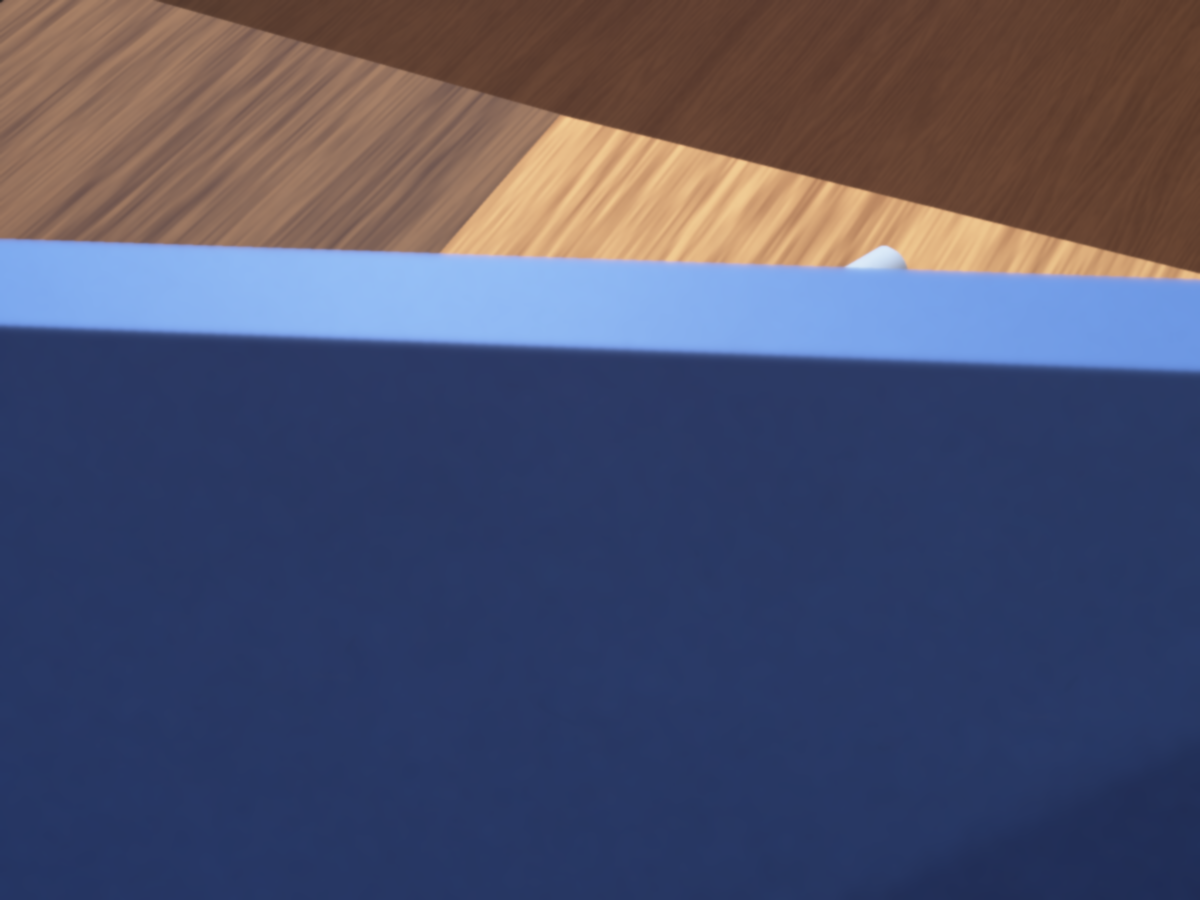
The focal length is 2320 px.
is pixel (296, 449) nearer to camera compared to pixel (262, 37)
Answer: yes
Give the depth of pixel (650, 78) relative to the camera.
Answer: approximately 157.6 centimetres
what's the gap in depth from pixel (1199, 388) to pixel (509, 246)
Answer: approximately 21.3 centimetres
